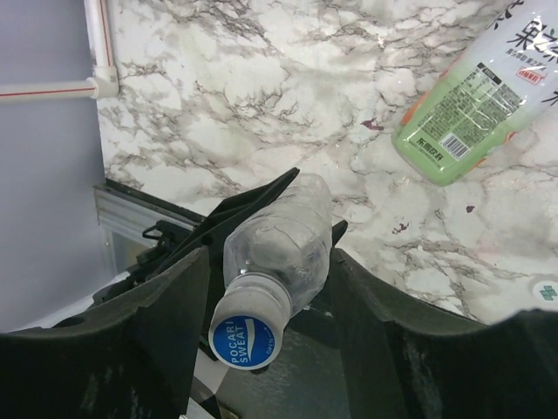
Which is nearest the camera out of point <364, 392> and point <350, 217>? point <364, 392>
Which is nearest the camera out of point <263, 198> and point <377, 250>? point <263, 198>
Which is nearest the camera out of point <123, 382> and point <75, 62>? point <123, 382>
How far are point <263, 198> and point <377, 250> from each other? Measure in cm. 27.3 centimetres
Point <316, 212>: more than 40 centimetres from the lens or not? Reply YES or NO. NO
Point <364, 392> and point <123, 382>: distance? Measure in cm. 5.7 centimetres
